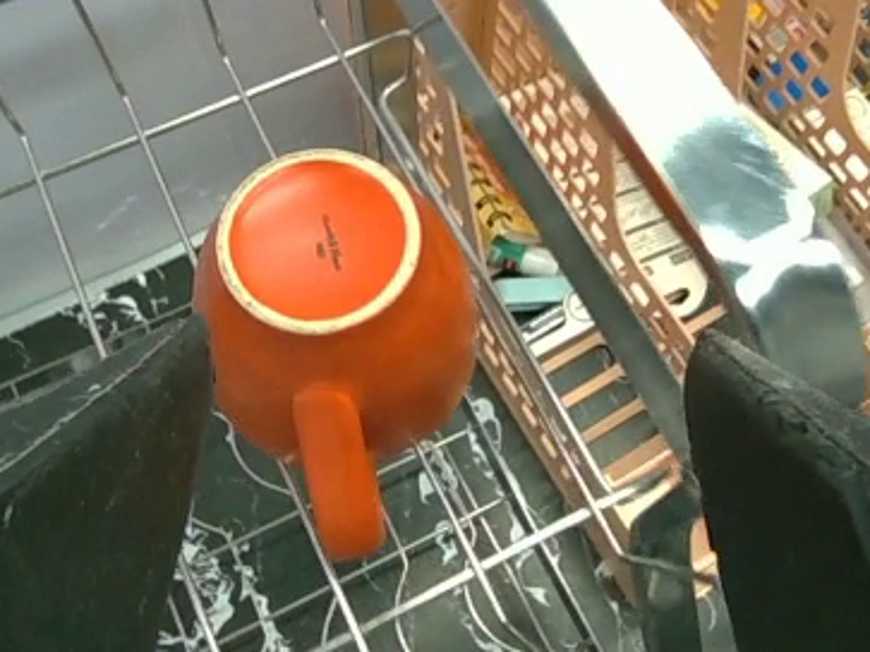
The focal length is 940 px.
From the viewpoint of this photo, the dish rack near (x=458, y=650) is 50.3 cm away.
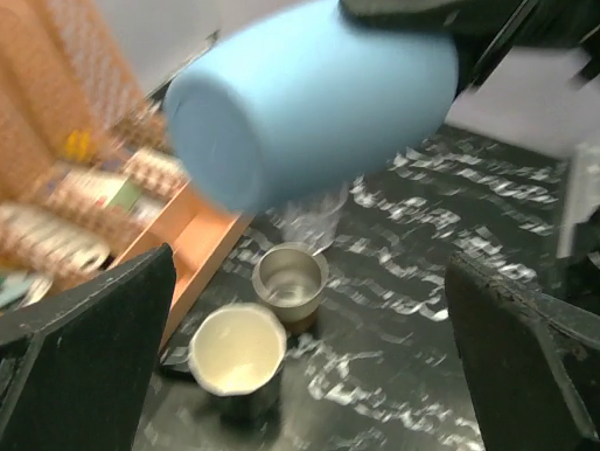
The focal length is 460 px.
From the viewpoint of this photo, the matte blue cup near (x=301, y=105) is 14.2 cm away.
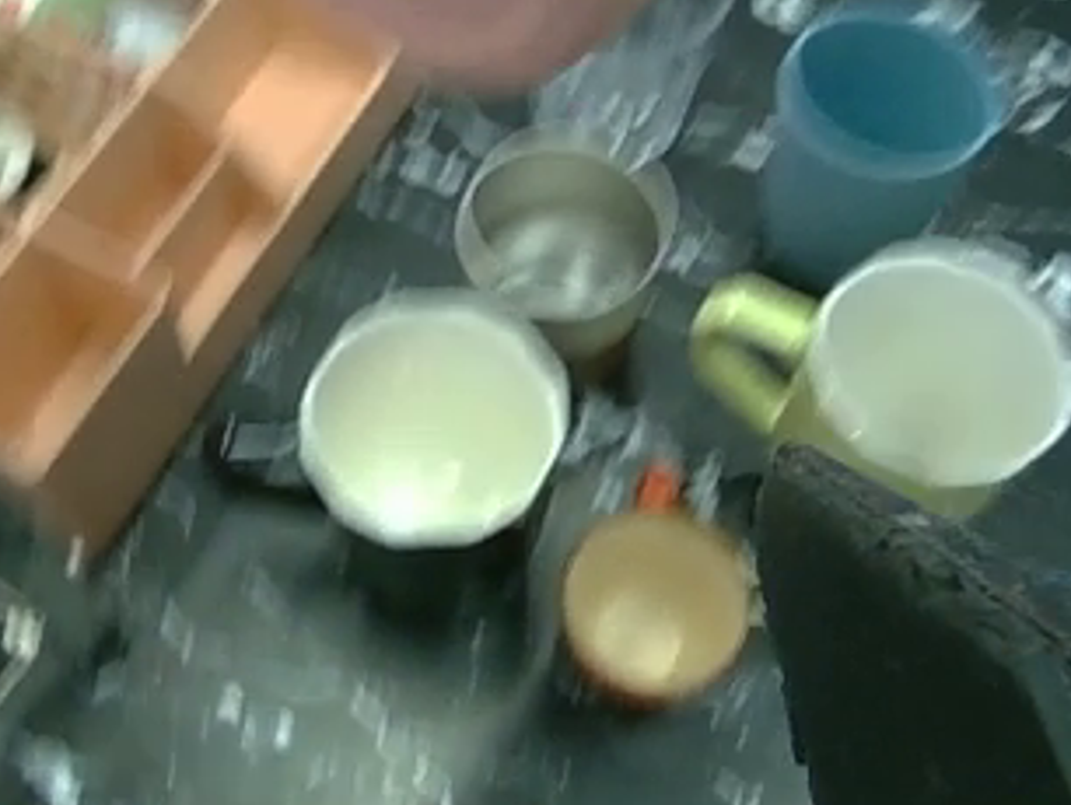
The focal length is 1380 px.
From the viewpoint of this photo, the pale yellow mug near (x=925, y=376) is 47.7 cm away.
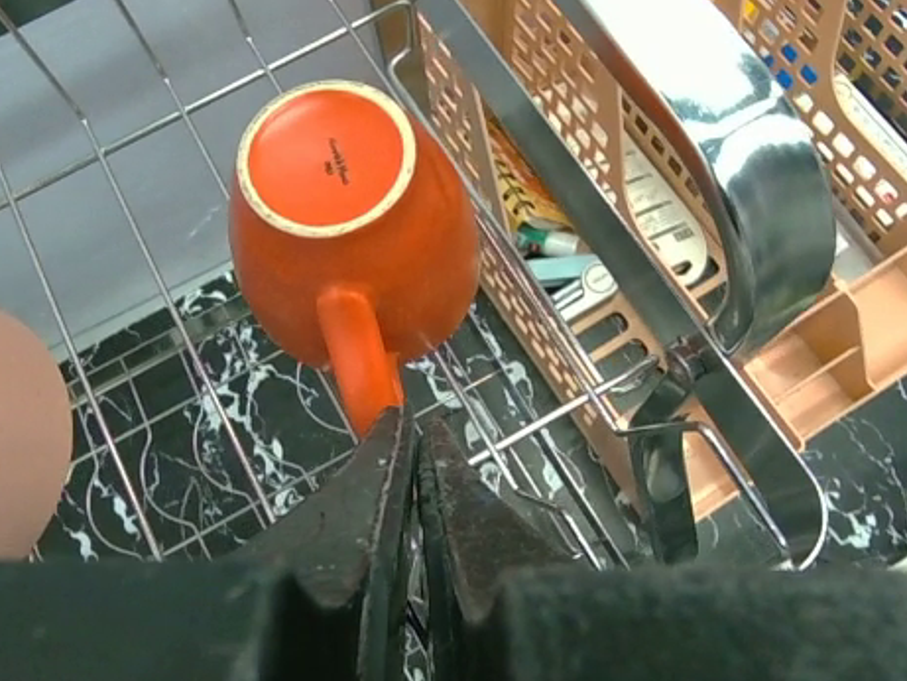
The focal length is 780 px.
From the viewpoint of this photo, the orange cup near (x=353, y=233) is 15.8 cm away.
